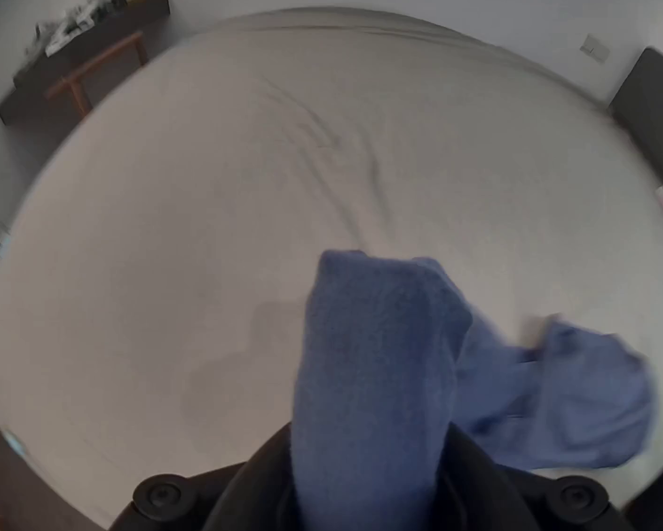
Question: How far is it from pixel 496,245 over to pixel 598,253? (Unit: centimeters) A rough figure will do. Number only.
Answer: 22

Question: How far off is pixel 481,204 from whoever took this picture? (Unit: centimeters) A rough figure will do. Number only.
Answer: 30

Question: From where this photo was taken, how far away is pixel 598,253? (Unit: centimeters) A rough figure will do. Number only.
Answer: 27

